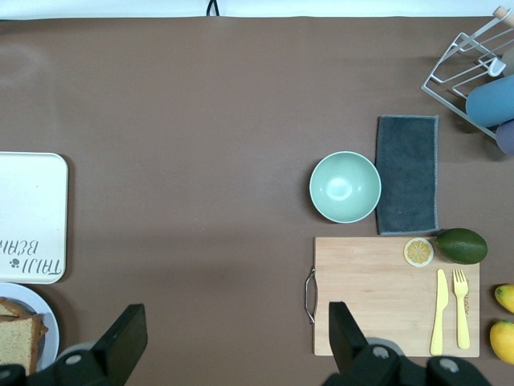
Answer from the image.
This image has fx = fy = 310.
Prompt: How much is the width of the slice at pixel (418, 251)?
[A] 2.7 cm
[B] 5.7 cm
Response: B

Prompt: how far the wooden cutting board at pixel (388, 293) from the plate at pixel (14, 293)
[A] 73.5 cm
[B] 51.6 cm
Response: A

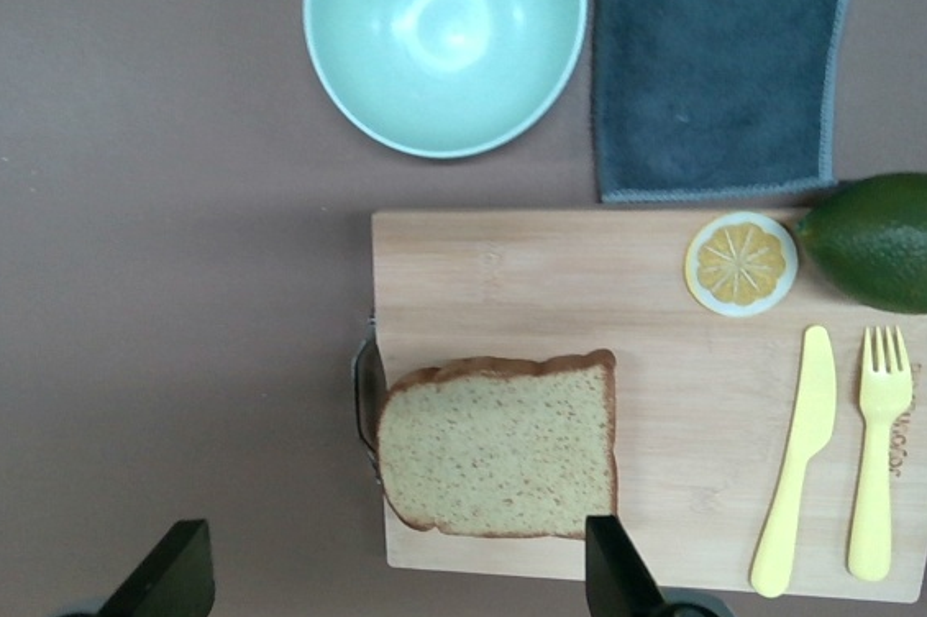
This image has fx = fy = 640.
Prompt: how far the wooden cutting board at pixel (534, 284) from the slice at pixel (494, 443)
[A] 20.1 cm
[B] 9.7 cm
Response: B

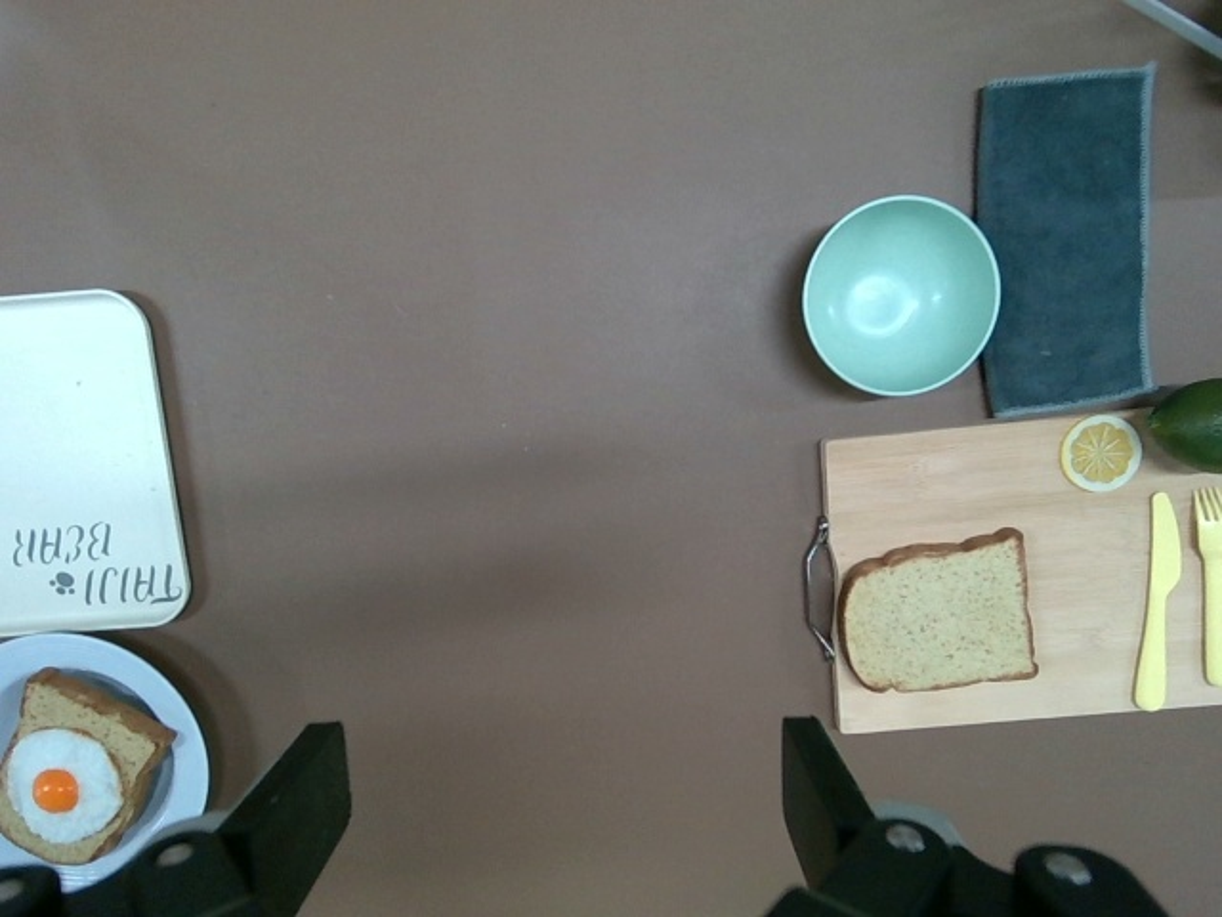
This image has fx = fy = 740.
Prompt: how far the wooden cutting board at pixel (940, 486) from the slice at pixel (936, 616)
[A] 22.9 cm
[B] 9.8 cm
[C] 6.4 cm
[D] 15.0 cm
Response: B

